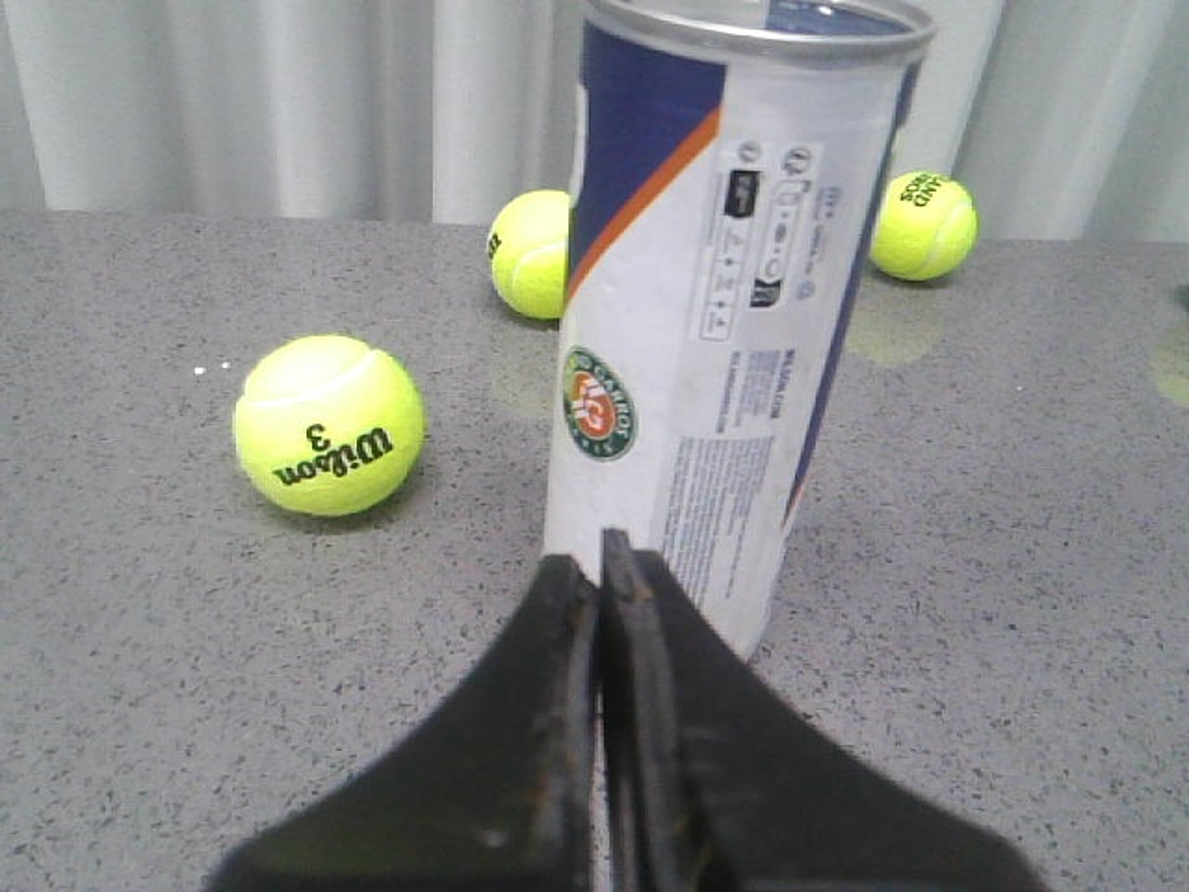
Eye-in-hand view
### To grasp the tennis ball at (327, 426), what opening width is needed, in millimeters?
65 mm

